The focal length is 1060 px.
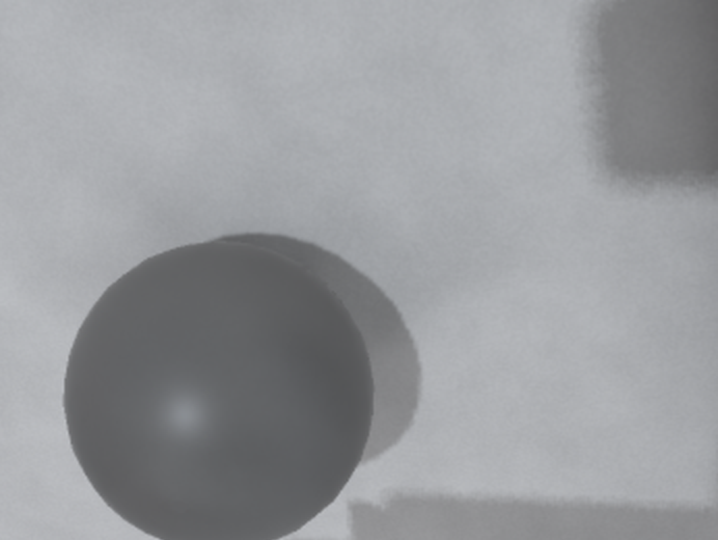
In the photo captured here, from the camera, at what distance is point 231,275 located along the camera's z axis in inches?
6.98

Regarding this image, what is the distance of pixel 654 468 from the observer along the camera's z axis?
22.6 cm

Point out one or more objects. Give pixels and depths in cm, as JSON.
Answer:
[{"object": "ball", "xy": [218, 395], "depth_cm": 16.6}]

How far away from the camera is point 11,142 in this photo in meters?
0.204

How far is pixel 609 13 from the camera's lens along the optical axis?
0.575 ft
